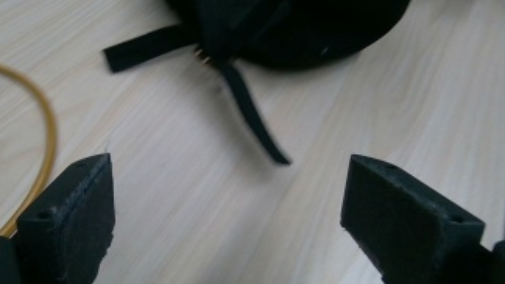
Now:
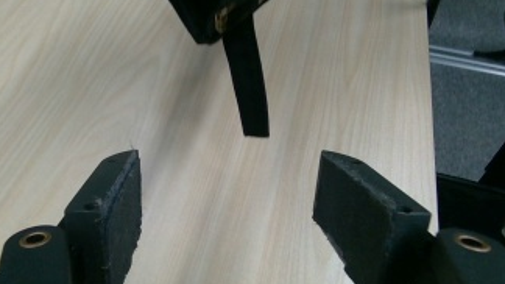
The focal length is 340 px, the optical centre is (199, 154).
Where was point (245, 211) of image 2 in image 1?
[303, 101]
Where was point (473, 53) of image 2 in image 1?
out of view
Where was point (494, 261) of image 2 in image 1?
on the gripper
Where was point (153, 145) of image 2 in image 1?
hidden
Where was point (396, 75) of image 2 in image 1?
[489, 25]
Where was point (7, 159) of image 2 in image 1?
[77, 13]
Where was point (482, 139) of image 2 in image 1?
out of view
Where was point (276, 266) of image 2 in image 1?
[326, 153]
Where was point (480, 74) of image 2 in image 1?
out of view
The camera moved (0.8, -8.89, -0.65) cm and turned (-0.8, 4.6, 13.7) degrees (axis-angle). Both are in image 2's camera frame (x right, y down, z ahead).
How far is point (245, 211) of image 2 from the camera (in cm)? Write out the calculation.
Same point in image 1: (303, 101)
Lens distortion: small
With the camera's turn undone = (303, 101) rotated by (0.8, -4.6, -13.7) degrees = (259, 78)
Shift in y = 78 − 211 = -133 px
Pixels from centre = 78 − 154 = -76 px
Depth = (focal length × move down − pixels from centre × move ahead) / shift = (340 × (-8.89) − (-76) × (-0.65)) / (-133) = (-3022.6 − 49.4) / (-133) = -3072 / (-133) = 23.1 cm
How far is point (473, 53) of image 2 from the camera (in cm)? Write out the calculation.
Same point in image 1: out of view, so can't triangulate
Depth by eye ≈ 127.4 cm
